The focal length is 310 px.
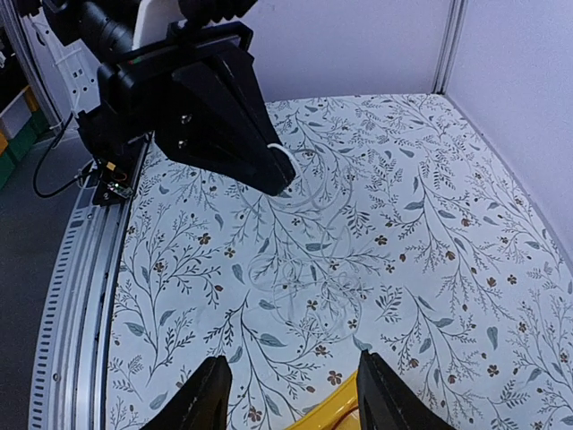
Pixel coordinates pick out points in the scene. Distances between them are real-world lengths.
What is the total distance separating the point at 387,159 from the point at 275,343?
36.2 centimetres

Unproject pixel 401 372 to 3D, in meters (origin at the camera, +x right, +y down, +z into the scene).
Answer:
(0.128, 0.180, 0.296)

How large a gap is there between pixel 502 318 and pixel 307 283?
0.272 m

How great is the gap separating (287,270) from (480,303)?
0.265 metres

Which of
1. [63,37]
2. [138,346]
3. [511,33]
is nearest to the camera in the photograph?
[63,37]

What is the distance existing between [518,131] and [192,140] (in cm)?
61.8

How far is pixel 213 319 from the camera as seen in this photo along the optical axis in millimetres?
348

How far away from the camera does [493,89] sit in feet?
1.712

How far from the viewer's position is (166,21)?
12.6 cm

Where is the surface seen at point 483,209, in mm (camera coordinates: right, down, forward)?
(328, -6, 438)

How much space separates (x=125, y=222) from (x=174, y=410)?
0.456 meters

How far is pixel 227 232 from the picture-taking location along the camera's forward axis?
430mm

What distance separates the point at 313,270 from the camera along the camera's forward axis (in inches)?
15.21

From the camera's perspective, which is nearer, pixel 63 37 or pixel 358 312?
pixel 63 37

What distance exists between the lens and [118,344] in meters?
0.323

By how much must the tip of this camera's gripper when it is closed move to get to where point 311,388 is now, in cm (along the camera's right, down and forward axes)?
(2.4, 13.8, 20.0)

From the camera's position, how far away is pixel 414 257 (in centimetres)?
39.1

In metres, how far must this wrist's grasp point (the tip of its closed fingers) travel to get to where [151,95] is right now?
0.134

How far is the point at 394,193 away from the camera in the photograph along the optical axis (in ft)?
1.528

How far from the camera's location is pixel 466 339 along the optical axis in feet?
1.022

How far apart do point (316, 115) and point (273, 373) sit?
492 millimetres

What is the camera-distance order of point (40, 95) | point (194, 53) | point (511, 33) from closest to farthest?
point (194, 53), point (511, 33), point (40, 95)

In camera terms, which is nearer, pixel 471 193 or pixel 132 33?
pixel 132 33

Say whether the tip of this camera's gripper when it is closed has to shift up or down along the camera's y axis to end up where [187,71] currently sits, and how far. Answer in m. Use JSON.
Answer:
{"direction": "up", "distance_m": 0.121}

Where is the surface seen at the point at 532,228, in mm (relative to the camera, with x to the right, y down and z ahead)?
(419, 28, 407)

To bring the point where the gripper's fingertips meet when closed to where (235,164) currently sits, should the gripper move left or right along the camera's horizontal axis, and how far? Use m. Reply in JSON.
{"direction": "left", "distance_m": 0.030}
